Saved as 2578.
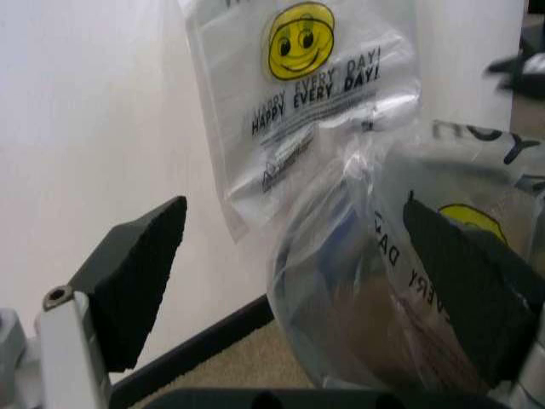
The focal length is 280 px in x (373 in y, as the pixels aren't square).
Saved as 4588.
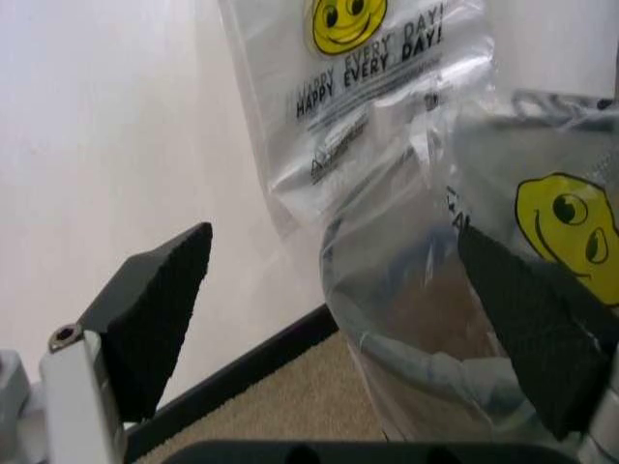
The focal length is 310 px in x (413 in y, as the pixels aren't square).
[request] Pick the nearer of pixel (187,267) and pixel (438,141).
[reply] pixel (187,267)
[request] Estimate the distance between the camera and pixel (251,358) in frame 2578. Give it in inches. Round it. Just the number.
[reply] 20
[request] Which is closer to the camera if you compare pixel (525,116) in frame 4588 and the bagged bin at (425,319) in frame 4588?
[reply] pixel (525,116) in frame 4588
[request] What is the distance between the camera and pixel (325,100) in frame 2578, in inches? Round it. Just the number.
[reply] 17
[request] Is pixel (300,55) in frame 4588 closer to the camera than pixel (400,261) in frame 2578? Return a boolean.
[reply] false
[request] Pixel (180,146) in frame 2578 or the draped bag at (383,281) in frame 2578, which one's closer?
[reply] draped bag at (383,281) in frame 2578
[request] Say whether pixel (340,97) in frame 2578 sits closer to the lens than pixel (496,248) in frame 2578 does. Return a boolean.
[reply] false
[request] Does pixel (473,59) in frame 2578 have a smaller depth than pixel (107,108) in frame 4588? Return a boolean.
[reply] false
